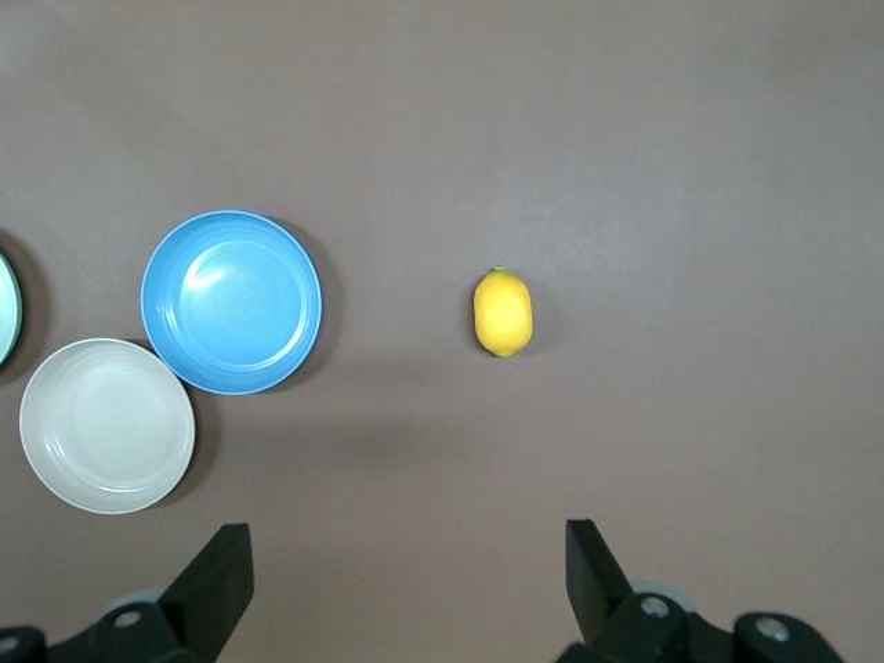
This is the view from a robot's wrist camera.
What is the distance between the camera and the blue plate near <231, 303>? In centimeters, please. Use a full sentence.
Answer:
The blue plate near <231, 303> is at a depth of 58.1 cm.
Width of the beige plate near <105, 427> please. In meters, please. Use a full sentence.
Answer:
The real width of the beige plate near <105, 427> is roughly 0.198 m.
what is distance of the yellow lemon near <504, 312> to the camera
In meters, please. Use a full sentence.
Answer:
Looking through the camera, the yellow lemon near <504, 312> is about 0.521 m away.
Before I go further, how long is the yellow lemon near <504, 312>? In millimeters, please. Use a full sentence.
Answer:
From one end to the other, the yellow lemon near <504, 312> is roughly 89 mm.
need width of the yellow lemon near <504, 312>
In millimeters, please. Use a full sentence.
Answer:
Side to side, the width of the yellow lemon near <504, 312> is about 59 mm.
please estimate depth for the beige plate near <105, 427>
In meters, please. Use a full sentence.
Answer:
The range from the camera to the beige plate near <105, 427> is 0.594 m.
